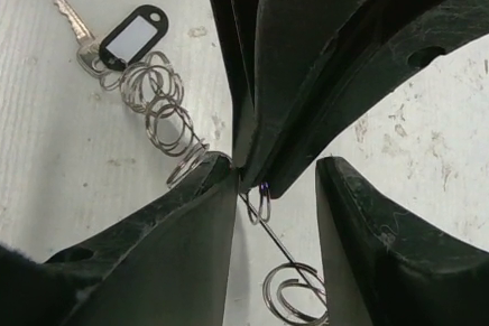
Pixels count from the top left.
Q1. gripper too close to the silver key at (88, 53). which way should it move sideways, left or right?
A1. right

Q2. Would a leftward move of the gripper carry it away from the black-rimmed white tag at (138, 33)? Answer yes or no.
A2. no

